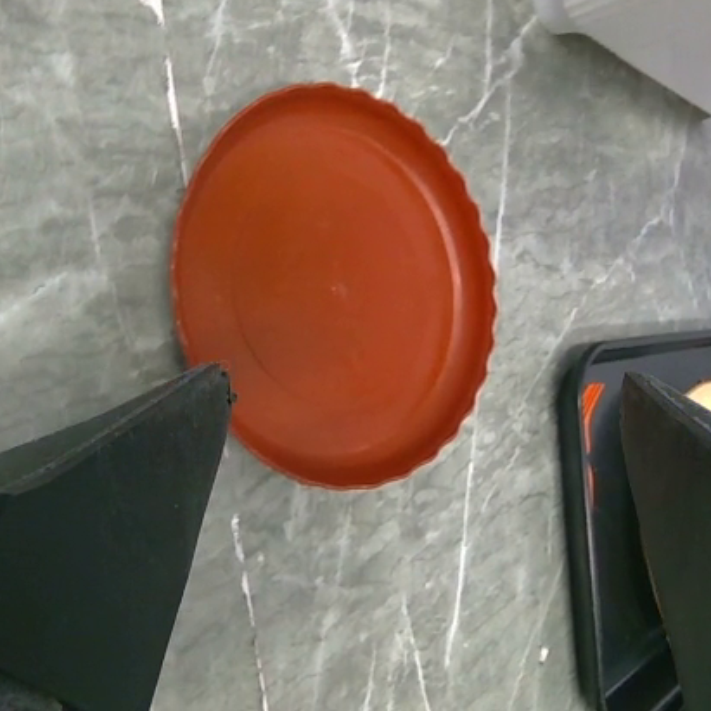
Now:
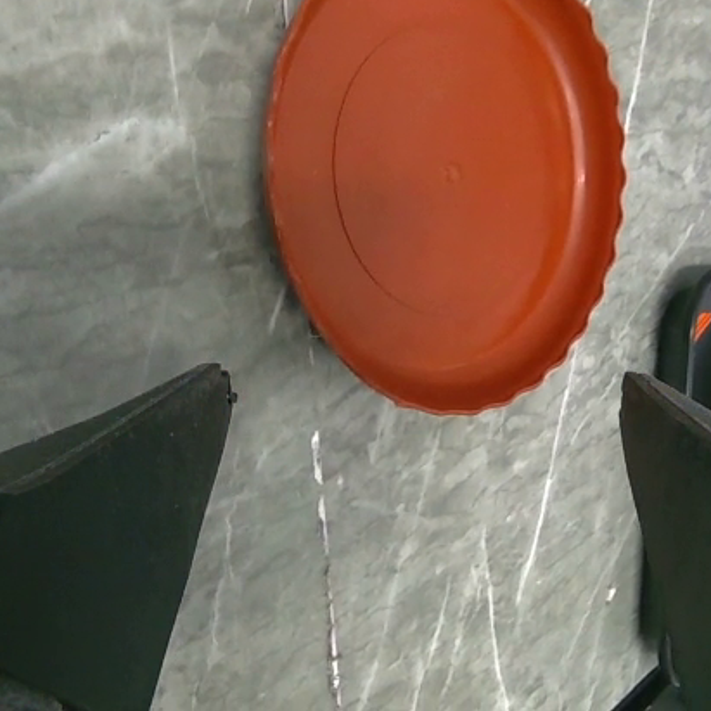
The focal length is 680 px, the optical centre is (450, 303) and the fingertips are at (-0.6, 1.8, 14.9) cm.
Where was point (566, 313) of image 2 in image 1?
[457, 395]
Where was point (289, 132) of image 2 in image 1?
[191, 271]
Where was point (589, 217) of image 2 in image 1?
[468, 311]
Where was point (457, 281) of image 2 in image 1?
[354, 376]
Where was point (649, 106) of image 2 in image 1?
[518, 214]
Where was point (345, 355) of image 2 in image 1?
[255, 447]
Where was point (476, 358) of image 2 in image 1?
[379, 440]
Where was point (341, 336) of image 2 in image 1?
[251, 431]
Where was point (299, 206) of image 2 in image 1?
[203, 328]
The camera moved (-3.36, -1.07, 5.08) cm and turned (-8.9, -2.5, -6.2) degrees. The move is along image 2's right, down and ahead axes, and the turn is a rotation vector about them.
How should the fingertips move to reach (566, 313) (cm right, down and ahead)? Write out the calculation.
Match in image 1: (457, 395)
Lens distortion: small
Corrected for the turn = (457, 395) rotated by (8.9, 2.5, 6.2) degrees = (482, 291)
Parallax in x = 482 - 566 = -84 px
Pixels from centre = 482 - 450 = 32 px
Depth = (focal length * move right - pixels from centre * move ahead) / parallax = (680 * (-3.36) - 32 * 5.08) / (-84) = (-2284.8 - 162.56) / (-84) = -2447.36 / (-84) = 29.1 cm
Right of the camera = (x - centre x) * depth / focal length = (566 - 450) * 29.1 / 680 = 5.0 cm
Down from the camera = (y - centre y) * depth / focal length = (313 - 303) * 29.1 / 680 = 0.4 cm
From the fingertips = (right, down, depth) - fingertips = (5.0, 0.4, 29.1) - (-0.6, 1.8, 14.9) = (5.6, -1.4, 14.2) cm
Is that point where the fingertips would close? no
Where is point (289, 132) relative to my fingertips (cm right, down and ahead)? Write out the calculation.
Match in image 1: (191, 271)
Lens distortion: small
Corrected for the turn = (191, 271) rotated by (8.9, 2.5, 6.2) degrees = (230, 138)
Parallax in x = 230 - 289 = -59 px
Pixels from centre = 230 - 450 = -220 px
Depth = (focal length * move right - pixels from centre * move ahead) / parallax = (680 * (-3.36) - (-220) * 5.08) / (-59) = (-2284.8 - (-1117.6)) / (-59) = -1167.2 / (-59) = 19.8 cm
Right of the camera = (x - centre x) * depth / focal length = (289 - 450) * 19.8 / 680 = -4.7 cm
Down from the camera = (y - centre y) * depth / focal length = (132 - 303) * 19.8 / 680 = -5.0 cm
From the fingertips = (right, down, depth) - fingertips = (-4.7, -5.0, 19.8) - (-0.6, 1.8, 14.9) = (-4.1, -6.8, 4.9) cm
Is that point where the fingertips would close? no
